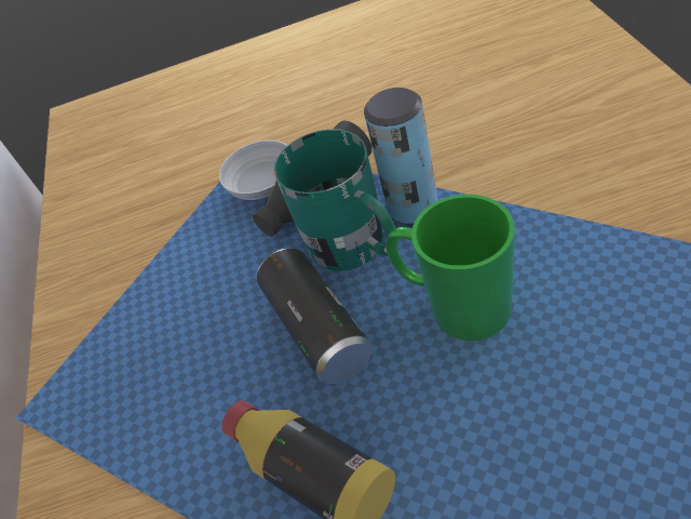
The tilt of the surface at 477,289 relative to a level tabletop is 87 deg.
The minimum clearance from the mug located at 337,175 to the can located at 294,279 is 0.010 m.
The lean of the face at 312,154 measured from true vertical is 1 deg.
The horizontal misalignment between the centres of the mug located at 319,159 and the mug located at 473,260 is 0.155 m.
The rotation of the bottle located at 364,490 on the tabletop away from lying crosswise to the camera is 35 deg.
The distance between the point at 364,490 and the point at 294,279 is 0.205 m.
